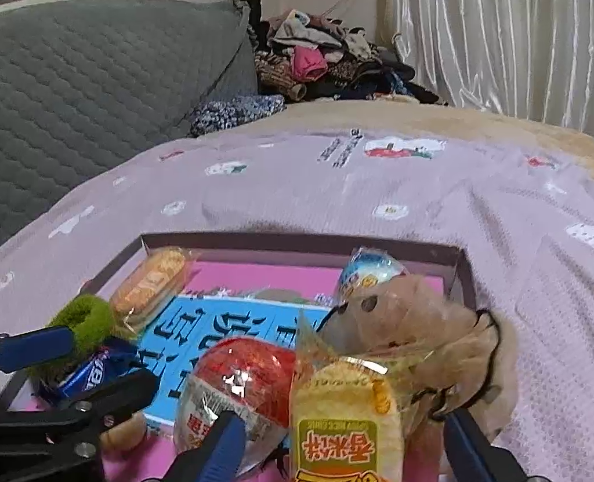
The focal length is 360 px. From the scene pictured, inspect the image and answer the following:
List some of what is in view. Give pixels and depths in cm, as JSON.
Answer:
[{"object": "blue wrapped egg", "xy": [370, 270], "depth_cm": 19.7}, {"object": "yellow rice-cracker packet", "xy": [342, 467], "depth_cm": 9.8}, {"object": "orange snack packet", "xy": [151, 278], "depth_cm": 27.3}, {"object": "shallow tray", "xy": [458, 270], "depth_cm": 24.3}, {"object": "tan plush toy", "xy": [408, 316], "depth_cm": 13.1}, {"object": "red-and-white wrapped egg", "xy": [234, 390], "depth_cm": 13.8}]

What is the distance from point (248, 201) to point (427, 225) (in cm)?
20.6

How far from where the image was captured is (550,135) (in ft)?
2.889

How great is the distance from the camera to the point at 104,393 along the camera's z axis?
0.395 feet

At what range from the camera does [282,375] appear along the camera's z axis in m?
0.151

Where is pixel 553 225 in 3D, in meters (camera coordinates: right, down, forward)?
(0.276, -0.033, 0.320)

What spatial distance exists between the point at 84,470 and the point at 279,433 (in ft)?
0.293

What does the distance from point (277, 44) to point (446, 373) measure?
73.48 inches

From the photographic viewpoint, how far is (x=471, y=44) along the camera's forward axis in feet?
5.975

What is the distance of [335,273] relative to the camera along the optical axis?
11.15 inches

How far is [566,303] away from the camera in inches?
8.45

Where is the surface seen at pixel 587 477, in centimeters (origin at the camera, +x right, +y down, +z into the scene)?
(14.2, 10.8, 10.1)

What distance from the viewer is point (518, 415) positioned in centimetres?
14.6

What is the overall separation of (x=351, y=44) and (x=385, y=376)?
193.8cm

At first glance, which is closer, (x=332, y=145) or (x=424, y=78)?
(x=332, y=145)

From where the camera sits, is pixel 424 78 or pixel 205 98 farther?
pixel 424 78

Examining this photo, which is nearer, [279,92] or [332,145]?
[332,145]

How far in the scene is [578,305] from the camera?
0.211 meters
